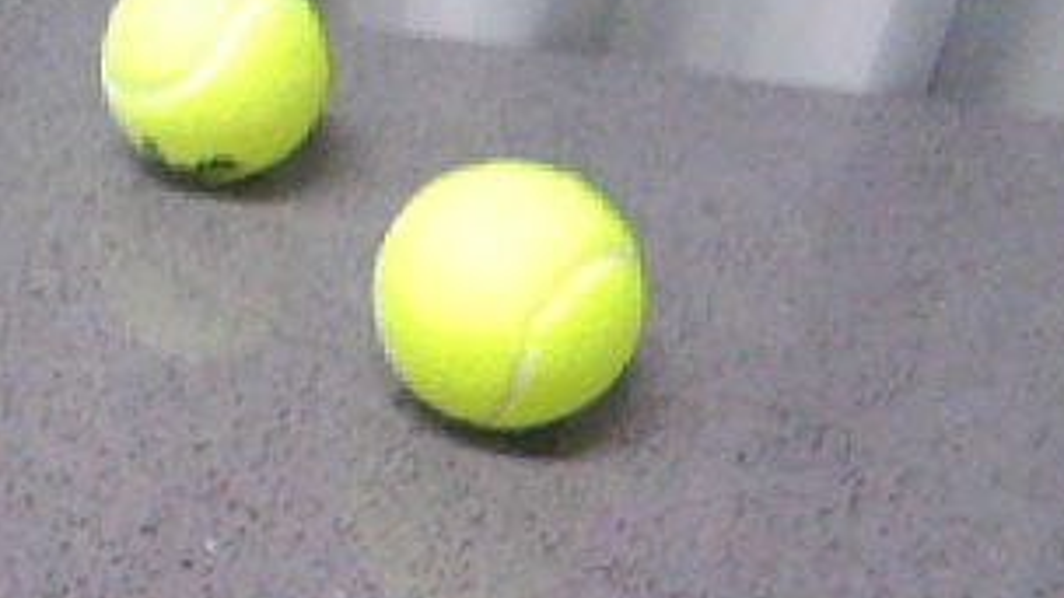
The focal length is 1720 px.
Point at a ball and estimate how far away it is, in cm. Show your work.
Position in the image: (512, 281)
Opposite edges: (376, 295), (645, 295)
Size in pixels = 645 - 376 = 269 px
Physical size ≈ 6.4 cm
Distance from the camera = focal length × physical size / size in pixels = 1720 × 6.4 / 269 = 40.9 cm
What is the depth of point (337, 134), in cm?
55.8
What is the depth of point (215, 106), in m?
0.489
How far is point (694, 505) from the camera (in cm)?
41.7
